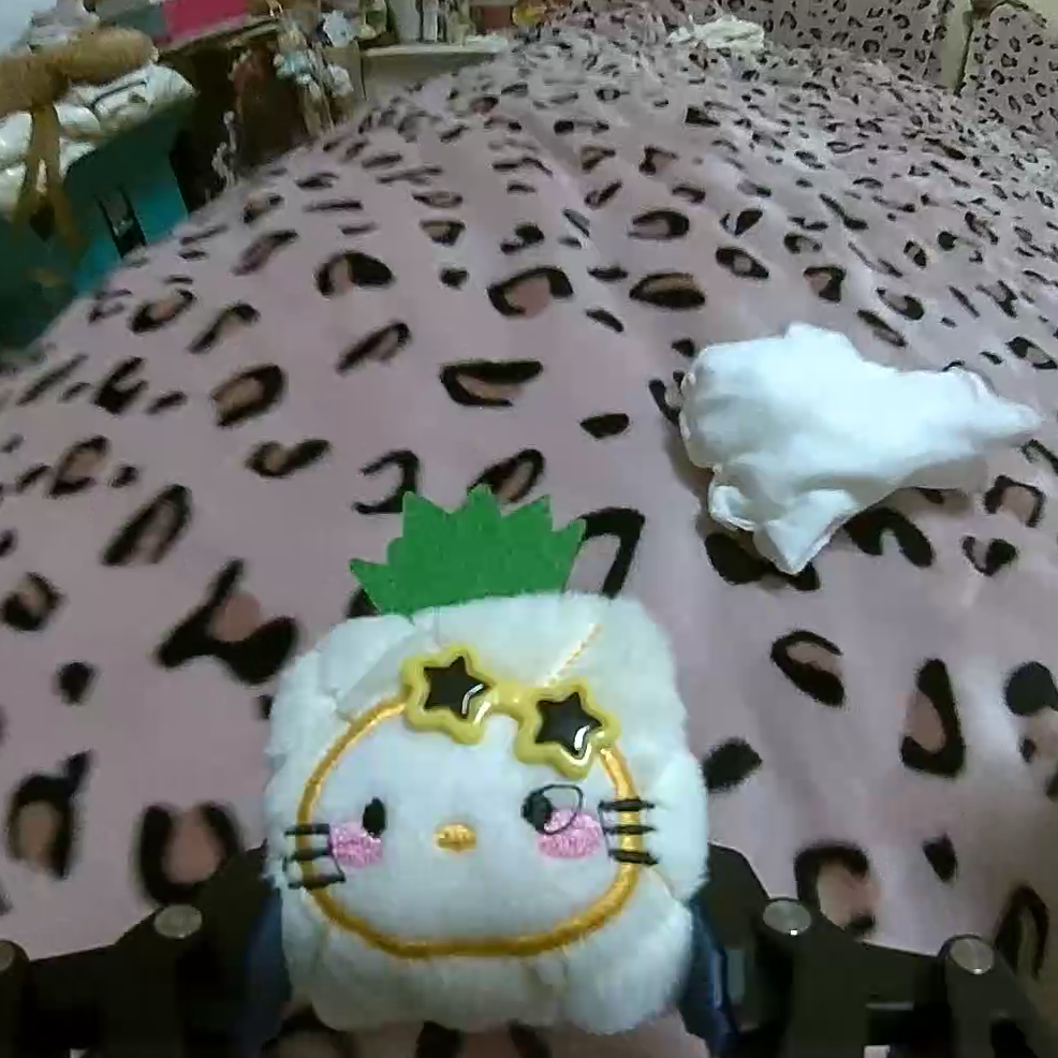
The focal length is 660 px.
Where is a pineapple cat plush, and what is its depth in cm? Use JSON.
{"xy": [479, 802], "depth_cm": 8.0}
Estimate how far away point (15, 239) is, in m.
0.569
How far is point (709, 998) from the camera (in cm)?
6.9
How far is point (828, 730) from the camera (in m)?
0.163
